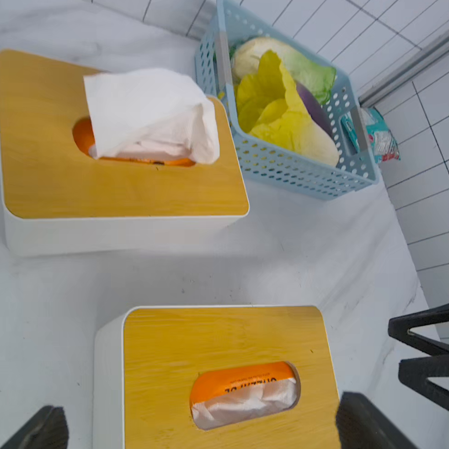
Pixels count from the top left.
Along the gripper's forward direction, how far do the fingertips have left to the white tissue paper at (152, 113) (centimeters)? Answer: About 16.5 centimeters.
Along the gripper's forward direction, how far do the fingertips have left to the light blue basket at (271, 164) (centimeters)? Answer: About 35.0 centimeters.
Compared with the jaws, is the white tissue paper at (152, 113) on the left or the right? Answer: Looks like left.
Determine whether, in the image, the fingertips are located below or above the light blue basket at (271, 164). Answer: In the image, the fingertips are below the light blue basket at (271, 164).
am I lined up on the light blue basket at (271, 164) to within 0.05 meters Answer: nope
